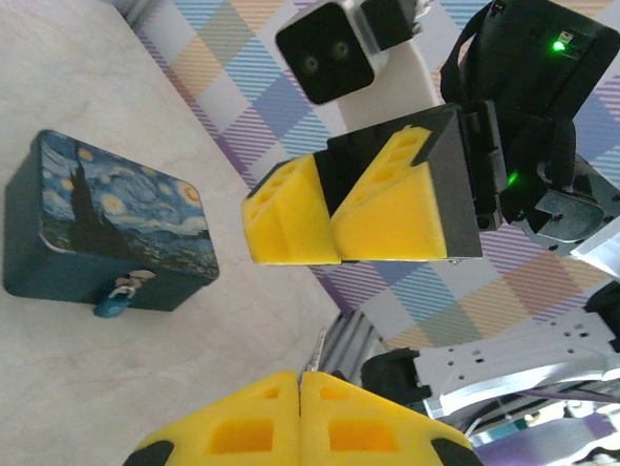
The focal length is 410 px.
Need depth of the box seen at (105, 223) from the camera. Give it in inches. 13.3 in
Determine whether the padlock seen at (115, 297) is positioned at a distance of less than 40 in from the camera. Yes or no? yes
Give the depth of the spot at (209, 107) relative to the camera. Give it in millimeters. 825 mm
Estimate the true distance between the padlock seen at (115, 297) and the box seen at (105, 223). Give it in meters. 0.071 m
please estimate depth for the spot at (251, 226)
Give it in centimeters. 16.5 cm
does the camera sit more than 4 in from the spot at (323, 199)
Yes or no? yes
